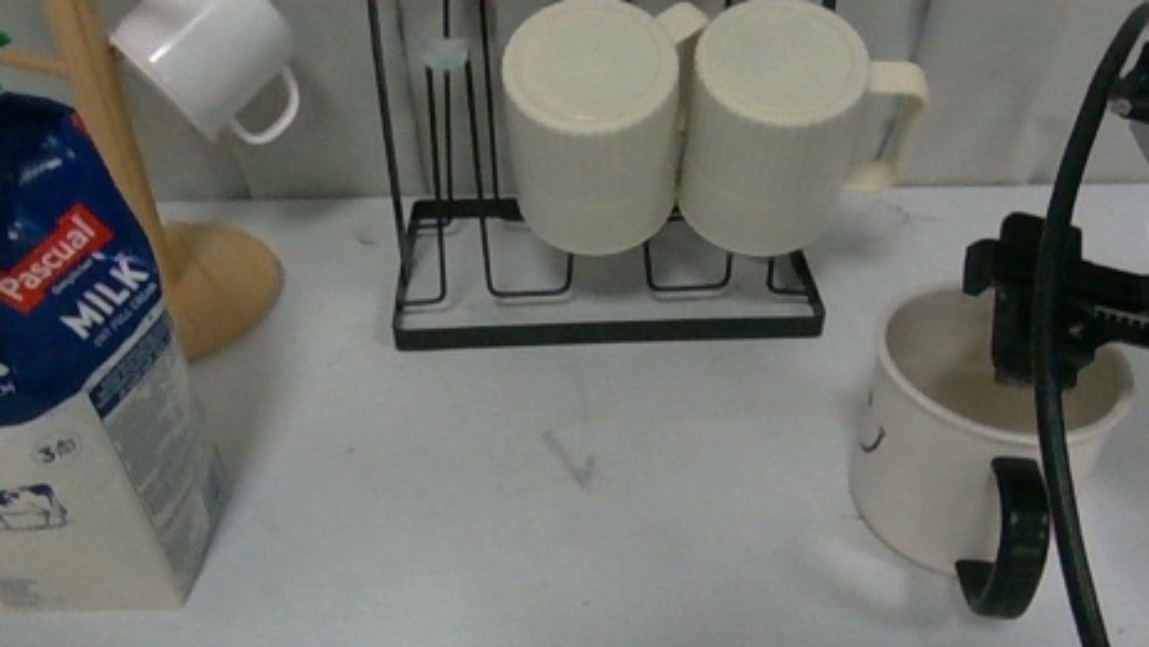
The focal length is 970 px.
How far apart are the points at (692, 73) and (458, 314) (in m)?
0.191
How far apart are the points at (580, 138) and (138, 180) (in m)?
0.235
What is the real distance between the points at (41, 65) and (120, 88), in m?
0.034
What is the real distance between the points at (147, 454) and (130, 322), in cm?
5.0
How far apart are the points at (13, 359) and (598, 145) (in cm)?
22.8
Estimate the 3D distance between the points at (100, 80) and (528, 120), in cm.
20.6
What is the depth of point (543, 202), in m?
0.442
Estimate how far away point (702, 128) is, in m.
0.428
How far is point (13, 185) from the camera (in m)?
0.328
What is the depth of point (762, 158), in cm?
41.9
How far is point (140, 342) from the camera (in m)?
0.344
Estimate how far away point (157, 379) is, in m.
0.354
